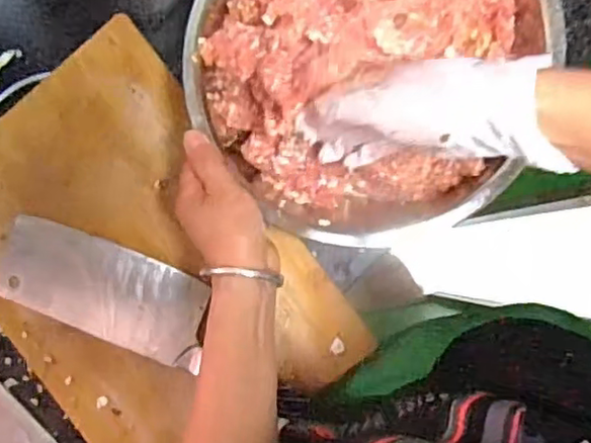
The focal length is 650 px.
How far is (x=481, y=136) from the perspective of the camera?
37.5cm

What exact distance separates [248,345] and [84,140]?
261 mm

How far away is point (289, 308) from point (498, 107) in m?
0.247

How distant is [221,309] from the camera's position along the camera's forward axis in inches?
16.86

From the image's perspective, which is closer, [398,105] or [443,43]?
[398,105]

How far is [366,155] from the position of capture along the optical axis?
489 mm

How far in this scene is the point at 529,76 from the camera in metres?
0.361

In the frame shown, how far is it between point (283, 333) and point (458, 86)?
0.833 ft

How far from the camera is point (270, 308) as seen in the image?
17.57 inches

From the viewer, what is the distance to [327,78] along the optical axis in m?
0.459

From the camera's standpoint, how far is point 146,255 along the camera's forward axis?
1.833 ft

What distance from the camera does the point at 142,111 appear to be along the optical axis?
1.841 feet

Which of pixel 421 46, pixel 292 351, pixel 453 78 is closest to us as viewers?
pixel 453 78

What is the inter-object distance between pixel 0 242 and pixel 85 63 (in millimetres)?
174

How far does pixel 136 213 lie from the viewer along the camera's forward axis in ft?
1.854

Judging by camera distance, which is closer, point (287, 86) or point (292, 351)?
point (287, 86)

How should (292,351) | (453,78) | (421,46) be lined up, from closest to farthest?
(453,78) → (421,46) → (292,351)

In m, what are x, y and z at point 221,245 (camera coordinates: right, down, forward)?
(-0.053, 0.017, 0.452)

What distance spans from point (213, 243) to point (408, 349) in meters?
0.198

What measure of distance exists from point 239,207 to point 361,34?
0.139 metres

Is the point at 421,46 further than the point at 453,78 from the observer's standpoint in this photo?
Yes

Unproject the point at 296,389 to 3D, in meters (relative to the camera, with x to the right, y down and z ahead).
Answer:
(0.000, 0.141, 0.534)

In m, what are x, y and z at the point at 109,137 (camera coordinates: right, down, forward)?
(-0.164, -0.073, 0.565)
